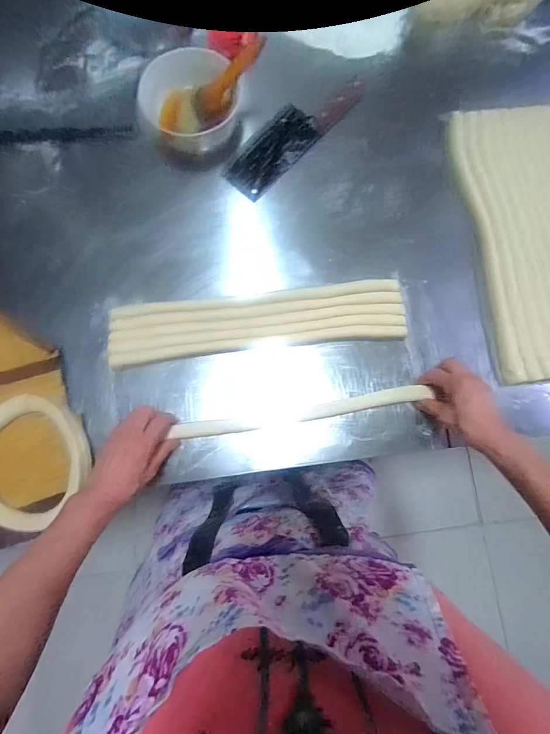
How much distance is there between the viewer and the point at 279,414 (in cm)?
55.0

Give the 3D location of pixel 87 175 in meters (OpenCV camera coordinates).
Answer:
(-0.314, -0.321, 0.595)

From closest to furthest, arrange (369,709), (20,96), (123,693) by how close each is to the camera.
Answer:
(369,709), (123,693), (20,96)

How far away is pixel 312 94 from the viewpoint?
2.180 ft

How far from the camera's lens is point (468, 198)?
57.3cm

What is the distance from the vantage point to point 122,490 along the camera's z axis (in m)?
0.423

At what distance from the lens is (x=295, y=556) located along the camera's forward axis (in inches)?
10.60

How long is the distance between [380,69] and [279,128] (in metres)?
0.237

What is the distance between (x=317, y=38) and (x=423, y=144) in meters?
0.270

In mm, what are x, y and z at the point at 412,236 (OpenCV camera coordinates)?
(221, -210, 570)

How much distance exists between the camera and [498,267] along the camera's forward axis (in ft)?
1.817

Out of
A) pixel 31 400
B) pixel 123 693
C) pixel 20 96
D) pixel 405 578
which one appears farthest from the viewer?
pixel 20 96

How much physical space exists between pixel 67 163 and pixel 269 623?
2.359 ft

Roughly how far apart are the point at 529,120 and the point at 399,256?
32.2 centimetres

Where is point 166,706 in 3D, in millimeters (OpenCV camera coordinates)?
(-53, 167, 175)

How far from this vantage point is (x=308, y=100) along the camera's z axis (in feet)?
2.198

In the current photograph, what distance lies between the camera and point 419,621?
0.675ft

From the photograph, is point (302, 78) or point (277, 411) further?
point (302, 78)

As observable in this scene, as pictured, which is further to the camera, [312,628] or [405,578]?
[405,578]

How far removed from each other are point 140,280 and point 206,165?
0.222 m

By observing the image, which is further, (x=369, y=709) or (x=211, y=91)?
(x=211, y=91)

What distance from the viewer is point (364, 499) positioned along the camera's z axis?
0.518 metres

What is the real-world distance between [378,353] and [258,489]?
0.270 metres
